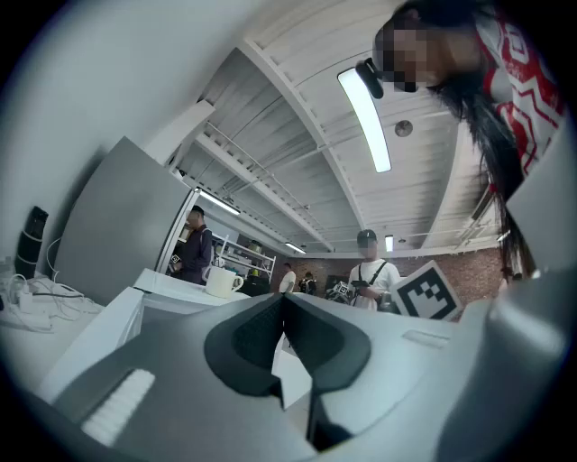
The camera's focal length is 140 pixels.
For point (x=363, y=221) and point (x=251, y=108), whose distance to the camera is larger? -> Point (x=363, y=221), by depth.
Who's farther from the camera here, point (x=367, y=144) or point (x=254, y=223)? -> The farther one is point (x=254, y=223).
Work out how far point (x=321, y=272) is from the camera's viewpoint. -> Estimated at 4.54 meters.
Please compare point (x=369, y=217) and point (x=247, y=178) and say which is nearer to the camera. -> Point (x=247, y=178) is nearer the lens.
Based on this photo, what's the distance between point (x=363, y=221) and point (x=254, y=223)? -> The distance is about 2.99 meters.
